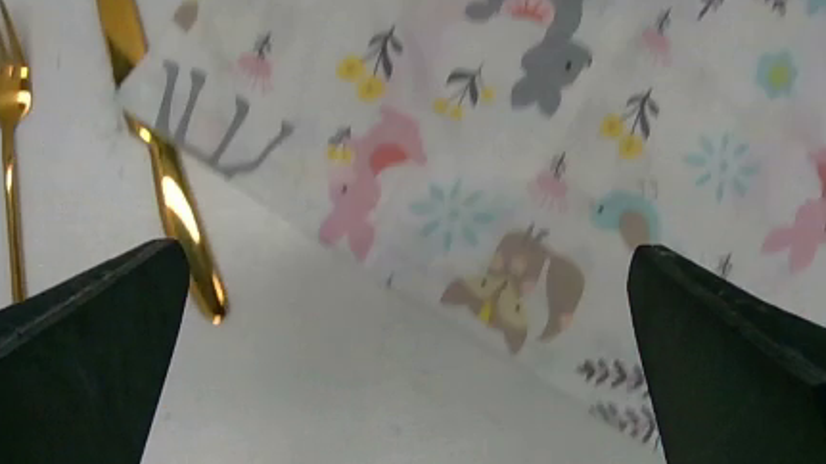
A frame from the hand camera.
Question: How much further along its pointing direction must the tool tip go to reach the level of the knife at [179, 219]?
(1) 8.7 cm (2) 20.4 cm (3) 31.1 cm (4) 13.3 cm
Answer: 4

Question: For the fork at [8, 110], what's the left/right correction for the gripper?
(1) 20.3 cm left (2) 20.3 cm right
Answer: 1

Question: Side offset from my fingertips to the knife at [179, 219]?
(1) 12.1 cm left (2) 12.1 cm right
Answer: 1

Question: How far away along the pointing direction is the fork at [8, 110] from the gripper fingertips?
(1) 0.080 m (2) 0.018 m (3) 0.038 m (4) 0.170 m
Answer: 4

